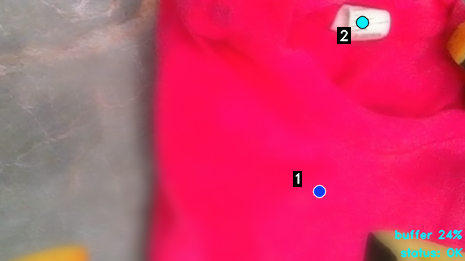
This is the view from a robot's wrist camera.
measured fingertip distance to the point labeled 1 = 6.1 in
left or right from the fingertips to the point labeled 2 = right
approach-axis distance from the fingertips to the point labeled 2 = 6.1 in
